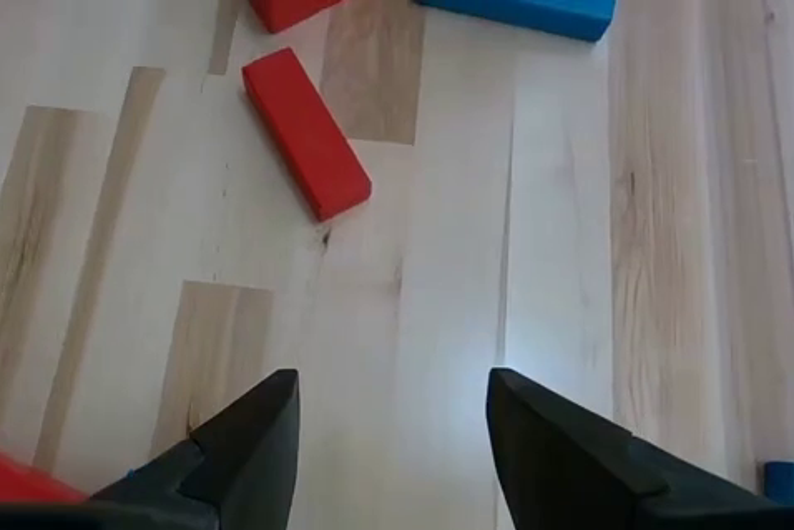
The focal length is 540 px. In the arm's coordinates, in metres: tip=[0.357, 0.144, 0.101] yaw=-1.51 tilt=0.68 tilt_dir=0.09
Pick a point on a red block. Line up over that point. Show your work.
Red block: at (329, 175)
Going straight down, the gripper lands at: (374, 434)
Gap right in the image ≈ -0.017 m
Gap up in the image ≈ 0.101 m
Image right, in the arm's axes = (cos(yaw), sin(yaw)) = (cos(-1.51), sin(-1.51)) = (0.061, -0.998)
Image up, in the arm's axes = (-sin(yaw), cos(yaw)) = (0.998, 0.061)
Move = gap right × image right + gap up × image up = -0.017 × (0.061, -0.998) + 0.101 × (0.998, 0.061) = (0.100, 0.023) m
New position = tip + move = (0.357, 0.144) + (0.100, 0.023) = (0.457, 0.167) m
Length of the move = √(0.100² + 0.023²) = 0.103 m
Lined up before the move (within 0.02 m)? 0.103 ≥ 0.02, so no
